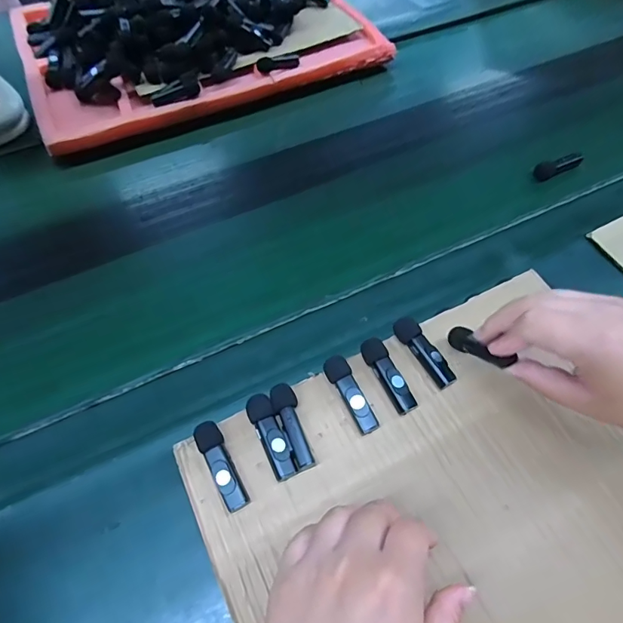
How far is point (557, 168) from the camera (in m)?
0.52
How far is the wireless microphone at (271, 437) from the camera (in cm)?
33.0
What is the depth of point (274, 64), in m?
0.61
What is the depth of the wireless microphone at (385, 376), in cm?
35.5
